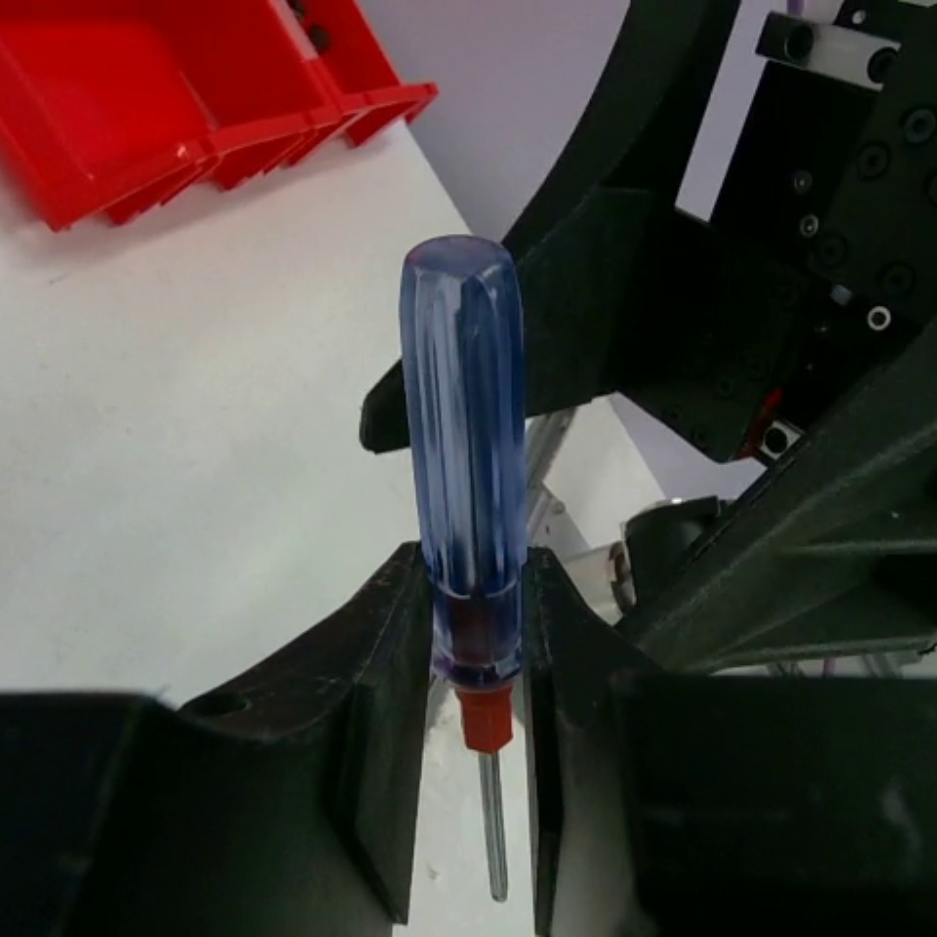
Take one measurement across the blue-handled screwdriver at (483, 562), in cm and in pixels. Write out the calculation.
Actual size ≈ 1.7 cm
Edge pixels: (426, 564), (526, 562)
Size in pixels = √((526 − 426)² + (564 − 562)²) = 100 px
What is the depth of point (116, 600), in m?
0.326
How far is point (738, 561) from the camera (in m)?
0.111
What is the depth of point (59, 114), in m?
0.374
